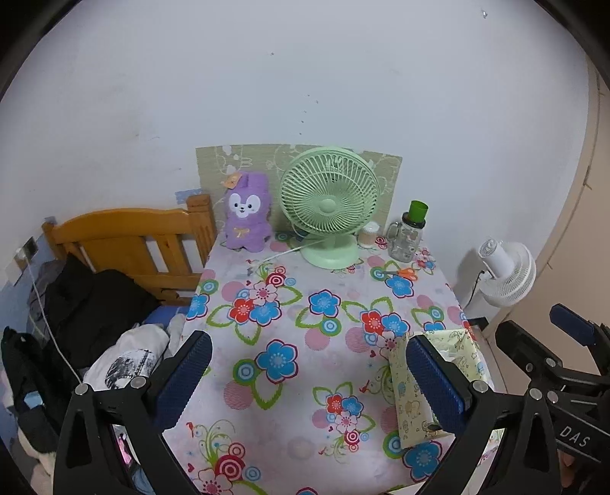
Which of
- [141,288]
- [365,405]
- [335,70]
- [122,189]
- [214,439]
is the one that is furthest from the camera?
[141,288]

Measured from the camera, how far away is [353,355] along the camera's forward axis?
452mm

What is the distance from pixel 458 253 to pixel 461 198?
0.920 ft

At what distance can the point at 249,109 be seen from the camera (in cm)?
49.9

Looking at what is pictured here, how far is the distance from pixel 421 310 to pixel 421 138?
49.7cm

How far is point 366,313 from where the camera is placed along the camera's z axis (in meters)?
0.535

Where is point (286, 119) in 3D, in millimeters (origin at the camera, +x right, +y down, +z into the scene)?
(-55, -386, 527)

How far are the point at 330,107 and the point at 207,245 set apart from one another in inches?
22.01

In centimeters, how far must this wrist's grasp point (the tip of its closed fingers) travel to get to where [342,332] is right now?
38.6

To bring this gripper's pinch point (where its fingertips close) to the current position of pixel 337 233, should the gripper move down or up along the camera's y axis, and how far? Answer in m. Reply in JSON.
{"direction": "up", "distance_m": 0.113}

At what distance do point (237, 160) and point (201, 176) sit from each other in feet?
0.406

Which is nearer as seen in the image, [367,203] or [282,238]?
[367,203]

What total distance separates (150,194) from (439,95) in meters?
0.954

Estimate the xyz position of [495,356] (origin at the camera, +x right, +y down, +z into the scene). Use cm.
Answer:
(129.7, 62.5, 114.0)

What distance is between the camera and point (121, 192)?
595mm

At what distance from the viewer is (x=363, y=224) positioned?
0.530 meters

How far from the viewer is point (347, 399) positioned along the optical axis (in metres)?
0.378

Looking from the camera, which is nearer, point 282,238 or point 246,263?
point 246,263

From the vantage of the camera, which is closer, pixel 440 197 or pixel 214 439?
pixel 214 439

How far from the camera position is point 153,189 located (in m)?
0.614

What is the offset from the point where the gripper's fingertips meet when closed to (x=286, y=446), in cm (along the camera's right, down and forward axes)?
(-3.6, 27.0, 17.7)

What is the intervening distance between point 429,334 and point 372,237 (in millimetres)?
386

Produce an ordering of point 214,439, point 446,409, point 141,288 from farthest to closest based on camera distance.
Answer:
point 141,288
point 214,439
point 446,409

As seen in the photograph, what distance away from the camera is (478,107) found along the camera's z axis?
462 millimetres

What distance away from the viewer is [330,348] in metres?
0.461

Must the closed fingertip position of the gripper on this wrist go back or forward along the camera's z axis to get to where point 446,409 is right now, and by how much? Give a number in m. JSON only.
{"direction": "back", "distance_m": 0.066}

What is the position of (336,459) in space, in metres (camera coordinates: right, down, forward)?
(0.048, 0.325, 0.291)
